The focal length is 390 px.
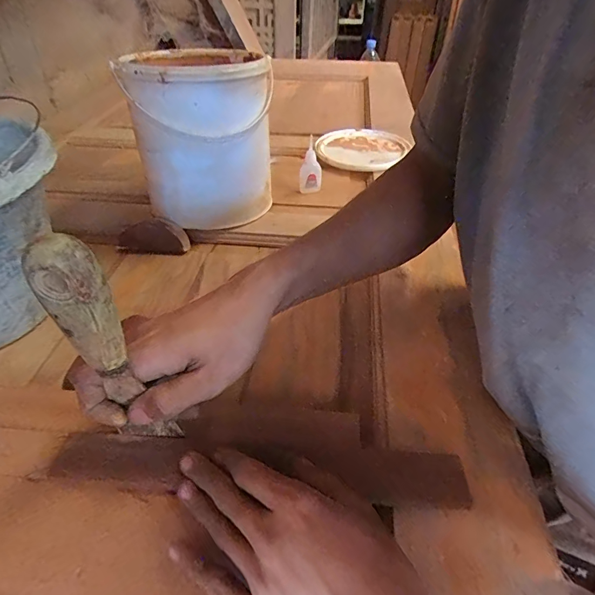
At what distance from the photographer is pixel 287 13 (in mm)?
1694

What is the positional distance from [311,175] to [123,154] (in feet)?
1.306

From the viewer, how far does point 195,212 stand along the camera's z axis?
0.515 metres

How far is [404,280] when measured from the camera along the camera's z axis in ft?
1.451

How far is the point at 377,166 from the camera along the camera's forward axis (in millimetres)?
678

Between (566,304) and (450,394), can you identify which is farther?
(450,394)

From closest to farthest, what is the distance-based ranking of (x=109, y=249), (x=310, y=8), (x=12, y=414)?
1. (x=12, y=414)
2. (x=109, y=249)
3. (x=310, y=8)

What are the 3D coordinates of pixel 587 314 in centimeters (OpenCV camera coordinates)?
(16.9, 1.0, 22.9)

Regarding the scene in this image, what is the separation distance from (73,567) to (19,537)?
1.79 inches

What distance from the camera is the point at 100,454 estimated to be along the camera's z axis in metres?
0.279

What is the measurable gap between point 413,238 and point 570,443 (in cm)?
20.2

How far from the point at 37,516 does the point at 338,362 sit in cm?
25.6

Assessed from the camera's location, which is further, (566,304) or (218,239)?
(218,239)

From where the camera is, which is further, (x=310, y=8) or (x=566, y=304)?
(x=310, y=8)

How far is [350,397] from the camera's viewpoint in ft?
1.118

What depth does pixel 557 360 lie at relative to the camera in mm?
266

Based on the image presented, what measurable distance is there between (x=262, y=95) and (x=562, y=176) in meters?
0.367

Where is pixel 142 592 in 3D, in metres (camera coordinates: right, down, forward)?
(-0.090, 0.171, 0.227)

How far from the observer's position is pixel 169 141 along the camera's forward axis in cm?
45.5

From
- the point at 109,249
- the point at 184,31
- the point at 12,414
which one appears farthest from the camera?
the point at 184,31

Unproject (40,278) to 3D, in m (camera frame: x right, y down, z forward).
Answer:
(-0.113, -0.008, 0.173)

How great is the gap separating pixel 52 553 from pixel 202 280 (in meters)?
0.290

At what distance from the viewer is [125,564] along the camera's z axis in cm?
23.6
